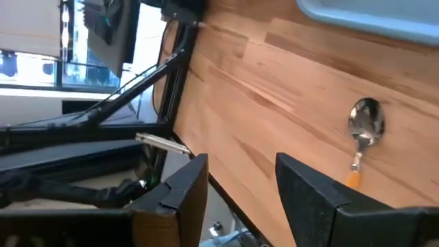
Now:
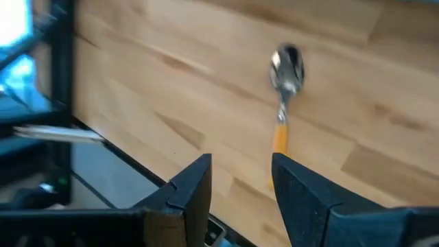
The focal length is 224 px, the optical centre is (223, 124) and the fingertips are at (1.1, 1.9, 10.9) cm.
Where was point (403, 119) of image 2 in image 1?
out of view
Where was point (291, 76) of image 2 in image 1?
[369, 128]
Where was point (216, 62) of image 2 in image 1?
[298, 104]
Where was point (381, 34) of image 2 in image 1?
out of view
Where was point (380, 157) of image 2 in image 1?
out of view
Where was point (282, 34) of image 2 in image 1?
[365, 89]
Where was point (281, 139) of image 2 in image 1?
[352, 184]
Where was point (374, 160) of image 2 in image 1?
out of view
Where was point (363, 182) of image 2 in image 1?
out of view
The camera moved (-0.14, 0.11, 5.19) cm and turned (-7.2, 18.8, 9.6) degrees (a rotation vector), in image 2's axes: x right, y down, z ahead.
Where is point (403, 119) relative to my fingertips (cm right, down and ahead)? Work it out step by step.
In image 1: out of view, so can't triangulate
Depth: about 23.1 cm
Right of the camera: about 18.8 cm
Down from the camera: about -0.5 cm
From the fingertips = (right, down, depth) - fingertips = (18.8, -0.5, 23.1) - (1.1, 1.9, 10.9) = (17.7, -2.4, 12.2) cm
Between the fingers? no
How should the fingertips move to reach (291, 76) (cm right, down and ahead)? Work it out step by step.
In image 1: (369, 128)
Lens distortion: small, but the parallax is too slight for a reliable depth
Depth: about 26.9 cm
Right of the camera = (x - centre x) * depth / focal length = (291 - 223) * 26.9 / 224 = 8.2 cm
Down from the camera = (y - centre y) * depth / focal length = (76 - 124) * 26.9 / 224 = -5.8 cm
From the fingertips = (right, down, depth) - fingertips = (8.2, -5.8, 26.9) - (1.1, 1.9, 10.9) = (7.1, -7.7, 16.0) cm
Between the fingers? no
